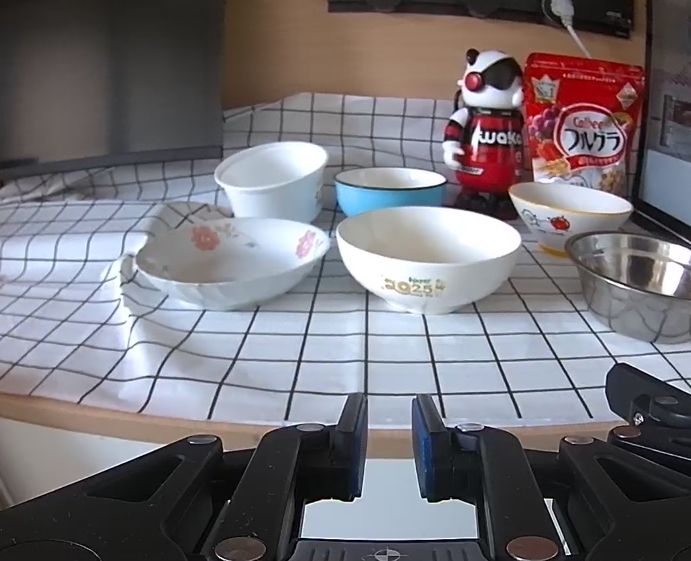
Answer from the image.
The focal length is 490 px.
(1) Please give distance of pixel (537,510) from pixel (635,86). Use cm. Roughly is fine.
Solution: ~77 cm
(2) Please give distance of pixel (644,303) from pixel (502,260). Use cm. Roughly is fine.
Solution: ~12 cm
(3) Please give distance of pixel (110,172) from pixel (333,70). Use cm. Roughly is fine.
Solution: ~40 cm
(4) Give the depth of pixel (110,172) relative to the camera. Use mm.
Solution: ~740 mm
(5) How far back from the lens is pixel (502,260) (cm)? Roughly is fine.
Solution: ~38 cm
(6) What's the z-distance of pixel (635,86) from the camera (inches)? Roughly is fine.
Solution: ~25 in
